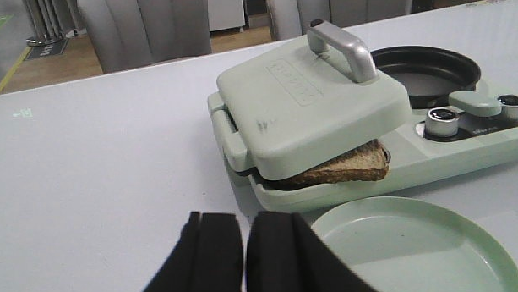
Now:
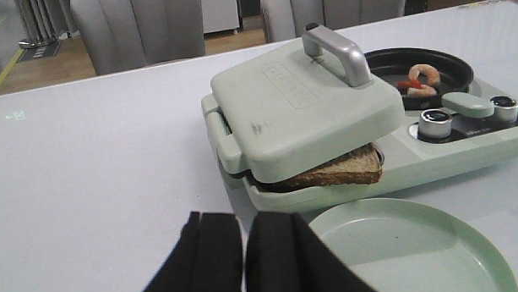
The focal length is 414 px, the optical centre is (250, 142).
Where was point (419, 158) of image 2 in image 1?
[426, 157]
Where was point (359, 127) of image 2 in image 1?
[365, 125]
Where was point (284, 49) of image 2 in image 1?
[289, 46]
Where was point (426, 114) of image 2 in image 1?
[432, 113]
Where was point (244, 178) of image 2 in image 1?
[250, 175]
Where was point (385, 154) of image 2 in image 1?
[391, 152]
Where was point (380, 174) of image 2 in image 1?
[386, 171]
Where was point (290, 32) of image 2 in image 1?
[296, 30]
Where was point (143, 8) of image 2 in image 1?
[149, 6]
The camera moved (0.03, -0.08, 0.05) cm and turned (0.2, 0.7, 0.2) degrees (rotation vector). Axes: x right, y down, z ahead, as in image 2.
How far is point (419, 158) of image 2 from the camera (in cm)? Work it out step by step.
Match in image 1: (426, 157)
Lens distortion: small
With the camera's turn undone = (426, 157) rotated by (-0.2, -0.7, -0.2) degrees = (420, 158)
Disparity in x = 420 - 419 = 1 px, too small to triangulate
Depth by eye ≈ 43.0 cm
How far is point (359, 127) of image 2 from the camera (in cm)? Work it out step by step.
Match in image 1: (365, 125)
Lens distortion: small
With the camera's turn undone = (365, 125) rotated by (-0.2, -0.7, -0.2) degrees = (359, 126)
Disparity in y = 126 - 127 = -1 px, too small to triangulate
Depth by eye ≈ 39.2 cm
